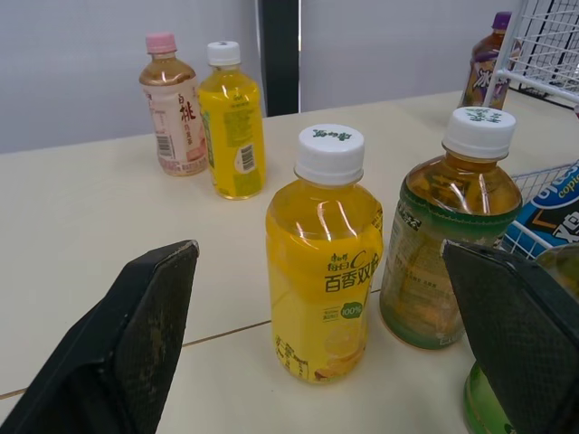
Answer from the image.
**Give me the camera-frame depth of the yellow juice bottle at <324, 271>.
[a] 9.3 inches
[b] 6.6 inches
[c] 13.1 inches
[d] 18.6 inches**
[b] 6.6 inches

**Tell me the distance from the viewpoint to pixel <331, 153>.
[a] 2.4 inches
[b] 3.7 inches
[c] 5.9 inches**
[c] 5.9 inches

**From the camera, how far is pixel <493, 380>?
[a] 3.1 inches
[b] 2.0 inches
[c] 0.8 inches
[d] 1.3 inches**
[a] 3.1 inches

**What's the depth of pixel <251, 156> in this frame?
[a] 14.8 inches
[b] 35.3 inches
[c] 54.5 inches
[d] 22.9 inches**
[a] 14.8 inches

